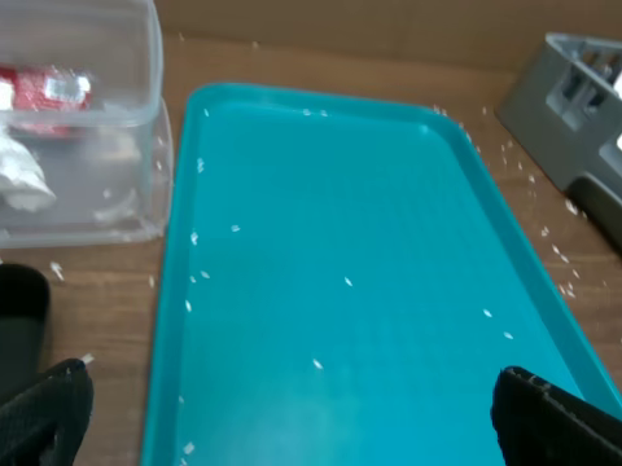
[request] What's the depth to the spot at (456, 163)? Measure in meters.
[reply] about 0.463 meters
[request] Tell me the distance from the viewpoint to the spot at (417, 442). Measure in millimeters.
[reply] about 250 millimeters
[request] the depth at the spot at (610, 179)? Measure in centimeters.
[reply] about 43.0 centimeters
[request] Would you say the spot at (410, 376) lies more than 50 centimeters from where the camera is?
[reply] no
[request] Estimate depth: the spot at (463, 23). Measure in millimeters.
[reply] about 598 millimeters
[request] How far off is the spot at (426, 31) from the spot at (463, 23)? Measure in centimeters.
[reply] about 5.3 centimeters
